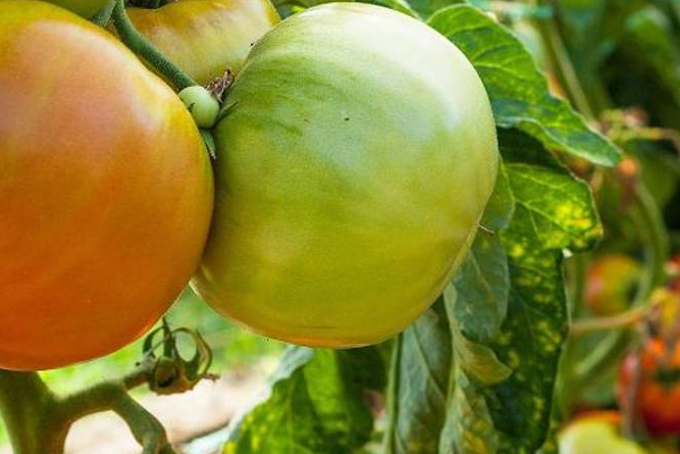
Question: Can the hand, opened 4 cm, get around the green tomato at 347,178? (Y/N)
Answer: N

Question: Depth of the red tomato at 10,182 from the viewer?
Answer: The red tomato at 10,182 has a depth from the camera of 40.2 cm.

